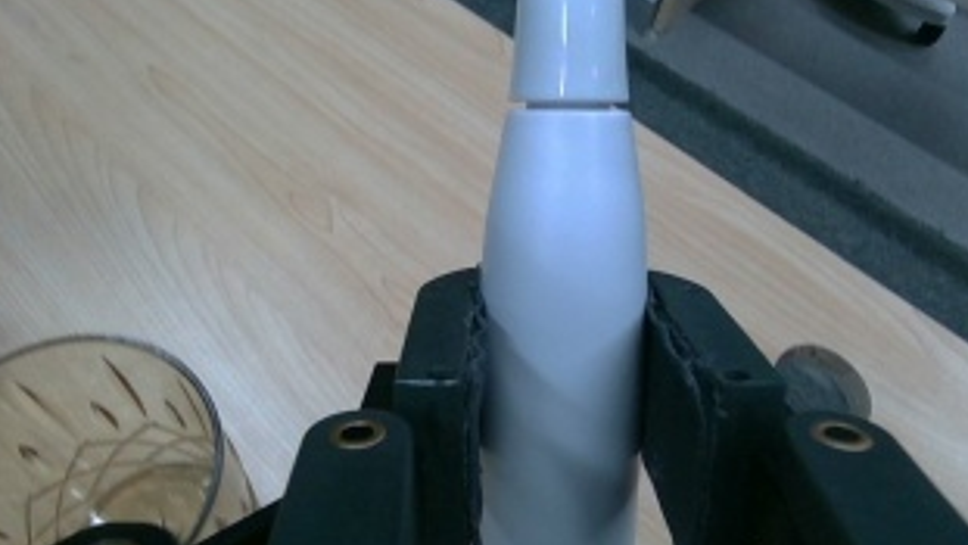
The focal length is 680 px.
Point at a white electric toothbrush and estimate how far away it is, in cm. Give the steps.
Position in the image: (561, 247)
Edge pixels: (483, 282), (645, 285)
Span in pixels = sqrt((645 - 483)^2 + (285 - 282)^2) = 162 px
Physical span: about 2.1 cm
Distance from the camera = focal length * physical span / span in pixels = 680 * 2.1 / 162 = 8.8 cm
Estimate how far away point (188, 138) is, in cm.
35.9
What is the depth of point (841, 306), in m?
0.36
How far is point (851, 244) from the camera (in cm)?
119.1
